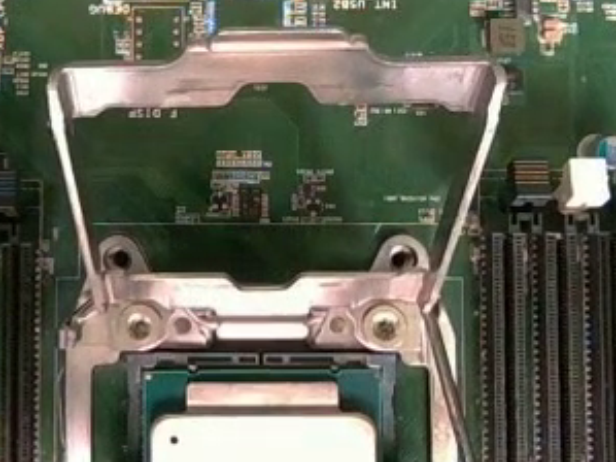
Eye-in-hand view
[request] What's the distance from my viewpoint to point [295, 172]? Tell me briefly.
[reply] I'd say 16.2 centimeters.
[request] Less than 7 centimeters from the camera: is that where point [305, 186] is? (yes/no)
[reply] No
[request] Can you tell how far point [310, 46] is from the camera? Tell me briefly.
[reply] Close to 10.3 centimeters.
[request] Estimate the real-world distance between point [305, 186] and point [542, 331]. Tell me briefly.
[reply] approx 5.3 centimeters
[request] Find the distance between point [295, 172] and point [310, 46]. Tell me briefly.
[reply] Somewhere around 6.1 centimeters.
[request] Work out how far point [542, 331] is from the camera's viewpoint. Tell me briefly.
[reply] 16.4 centimeters or so.
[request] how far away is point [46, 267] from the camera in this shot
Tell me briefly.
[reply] Roughly 15.7 centimeters from the viewpoint.
